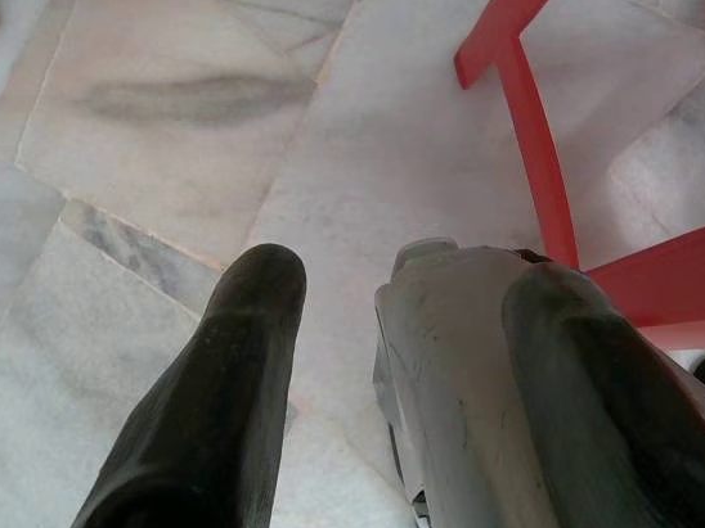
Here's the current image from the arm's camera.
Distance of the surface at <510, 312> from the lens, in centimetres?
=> 9.7
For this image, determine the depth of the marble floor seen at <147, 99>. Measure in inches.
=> 23.0
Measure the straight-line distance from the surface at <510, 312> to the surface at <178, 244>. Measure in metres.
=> 0.520
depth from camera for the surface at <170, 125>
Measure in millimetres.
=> 580
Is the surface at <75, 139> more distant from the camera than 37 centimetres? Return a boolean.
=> true
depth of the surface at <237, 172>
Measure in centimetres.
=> 56.9
